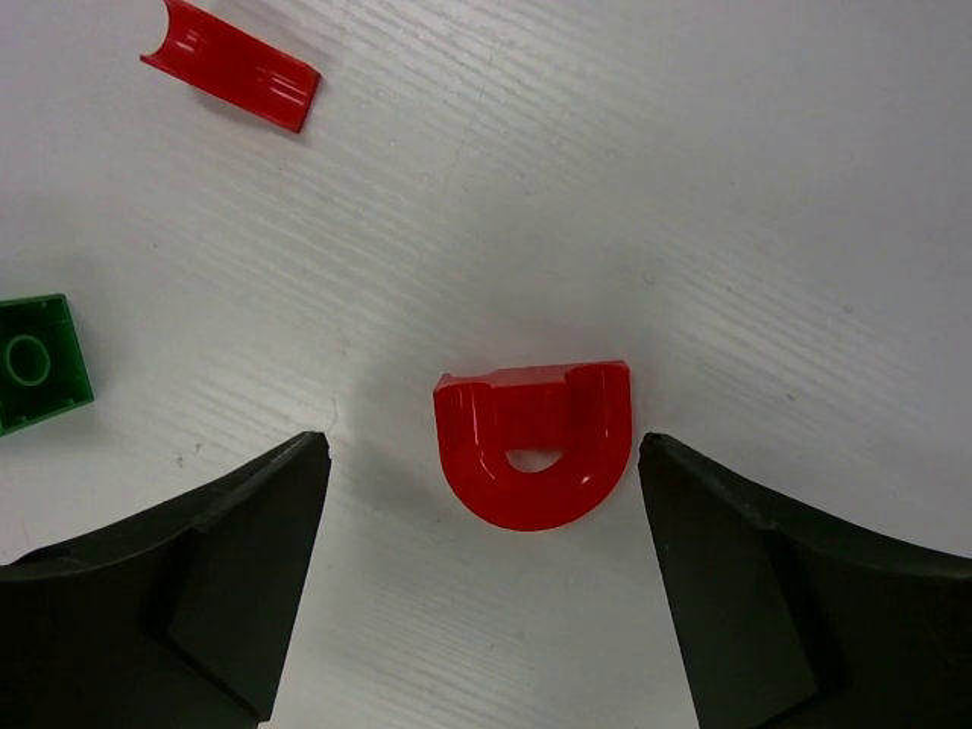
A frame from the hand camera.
> In a left-right mirrored copy of the photo, which side of the green brick at (46, 383) is the red half-round lego at (571, 409) on, left or right?
left
> In an unmirrored copy of the camera image, which side of the green brick at (46, 383) would the red half-round lego at (571, 409) appear on: left or right?
right
